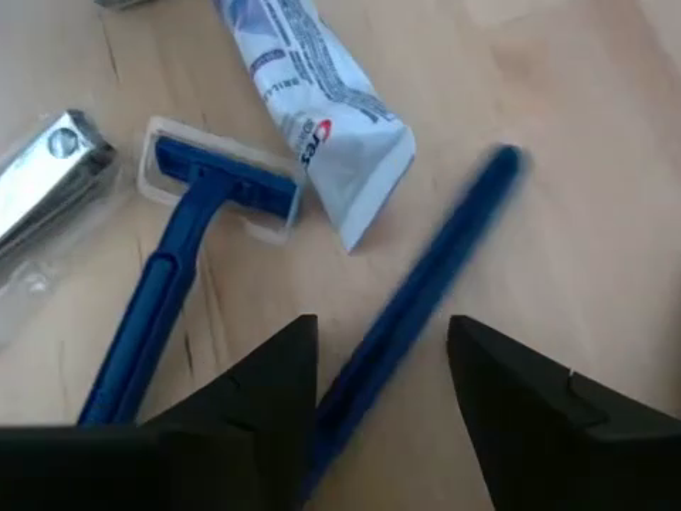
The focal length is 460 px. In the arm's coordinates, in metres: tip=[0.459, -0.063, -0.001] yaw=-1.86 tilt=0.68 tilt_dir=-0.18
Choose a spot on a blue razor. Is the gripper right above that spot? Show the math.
Blue razor: at (178, 263)
Where the gripper would land: (386, 341)
Error right in the picture ≈ -0.046 m
Error up in the picture ≈ 0.015 m
Picture right, in the arm's axes = (cos(yaw), sin(yaw)) = (cos(-1.86), sin(-1.86)) = (-0.285, -0.958)
Picture up, in the arm's axes = (-sin(yaw), cos(yaw)) = (0.958, -0.285)
Move = error right × picture right + error up × picture up = -0.046 × (-0.285, -0.958) + 0.015 × (0.958, -0.285) = (0.027, 0.040) m
Goal = tip + move = (0.459, -0.063) + (0.027, 0.040) = (0.486, -0.023) m
Length of the move = √(0.027² + 0.040²) = 0.048 m
Lined up (within 0.02 m)? 0.048 ≥ 0.02, so no
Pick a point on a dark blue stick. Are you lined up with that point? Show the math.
Dark blue stick: at (433, 270)
Where the gripper would land: (386, 341)
Error right in the picture ≈ 0.013 m
Error up in the picture ≈ 0.017 m
Picture right, in the arm's axes = (cos(yaw), sin(yaw)) = (cos(-1.86), sin(-1.86)) = (-0.285, -0.958)
Picture up, in the arm's axes = (-sin(yaw), cos(yaw)) = (0.958, -0.285)
Move = error right × picture right + error up × picture up = 0.013 × (-0.285, -0.958) + 0.017 × (0.958, -0.285) = (0.013, -0.017) m
Goal = tip + move = (0.459, -0.063) + (0.013, -0.017) = (0.472, -0.080) m
Length of the move = √(0.013² + (-0.017)²) = 0.021 m
Lined up (within 0.02 m)? 0.021 ≥ 0.02, so no
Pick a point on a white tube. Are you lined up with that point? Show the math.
White tube: at (311, 98)
Where the gripper would land: (386, 341)
Error right in the picture ≈ -0.015 m
Error up in the picture ≈ 0.052 m
Picture right, in the arm's axes = (cos(yaw), sin(yaw)) = (cos(-1.86), sin(-1.86)) = (-0.285, -0.958)
Picture up, in the arm's axes = (-sin(yaw), cos(yaw)) = (0.958, -0.285)
Move = error right × picture right + error up × picture up = -0.015 × (-0.285, -0.958) + 0.052 × (0.958, -0.285) = (0.054, 0.000) m
Goal = tip + move = (0.459, -0.063) + (0.054, 0.000) = (0.513, -0.063) m
Length of the move = √(0.054² + 0.000²) = 0.054 m
Lined up (within 0.02 m)? 0.054 ≥ 0.02, so no
